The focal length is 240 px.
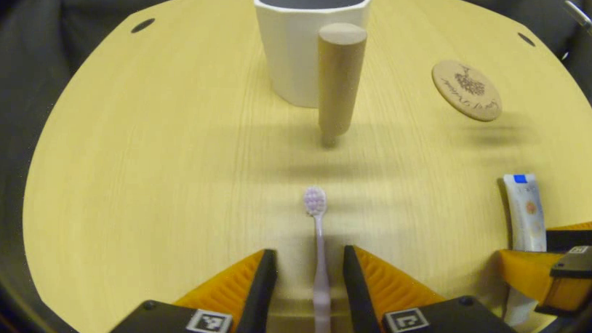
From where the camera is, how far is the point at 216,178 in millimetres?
177

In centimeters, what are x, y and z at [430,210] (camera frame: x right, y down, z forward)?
(10.1, 3.9, 15.3)

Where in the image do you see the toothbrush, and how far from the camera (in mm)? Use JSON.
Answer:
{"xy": [318, 284], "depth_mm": 136}

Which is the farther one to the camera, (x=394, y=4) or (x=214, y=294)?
(x=394, y=4)

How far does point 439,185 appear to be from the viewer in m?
0.16

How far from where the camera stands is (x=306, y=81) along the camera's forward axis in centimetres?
16.6

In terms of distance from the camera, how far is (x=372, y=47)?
0.760ft

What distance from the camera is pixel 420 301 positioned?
3.09 inches

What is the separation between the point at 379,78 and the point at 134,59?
361 millimetres

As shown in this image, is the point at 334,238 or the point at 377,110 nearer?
the point at 334,238

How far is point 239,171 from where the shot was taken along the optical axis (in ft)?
0.58

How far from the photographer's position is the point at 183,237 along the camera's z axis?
158mm

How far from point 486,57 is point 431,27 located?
0.336ft

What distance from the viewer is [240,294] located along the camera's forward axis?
9.6 cm

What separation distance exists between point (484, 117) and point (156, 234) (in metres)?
0.33

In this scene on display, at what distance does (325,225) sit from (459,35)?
0.39 meters

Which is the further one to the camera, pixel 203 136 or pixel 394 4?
pixel 394 4

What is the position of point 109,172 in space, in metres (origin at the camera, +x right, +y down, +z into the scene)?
(-0.196, 0.009, 0.187)
